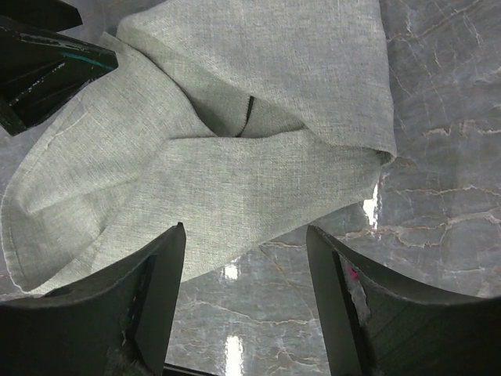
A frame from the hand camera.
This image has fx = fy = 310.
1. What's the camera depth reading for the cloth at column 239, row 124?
Depth: 23.9 cm.
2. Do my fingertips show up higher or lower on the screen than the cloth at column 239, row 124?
In the photo, the fingertips appear lower than the cloth at column 239, row 124.
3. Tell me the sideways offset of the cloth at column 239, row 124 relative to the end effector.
0.5 cm left to line up with the cloth at column 239, row 124.
